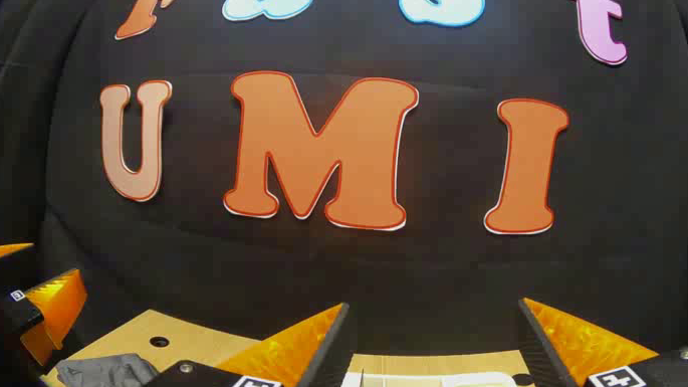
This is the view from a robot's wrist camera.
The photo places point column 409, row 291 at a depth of 24.4 inches.
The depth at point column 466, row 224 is 22.6 inches.
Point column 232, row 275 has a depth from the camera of 26.4 inches.
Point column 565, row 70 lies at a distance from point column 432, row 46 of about 11.3 inches.
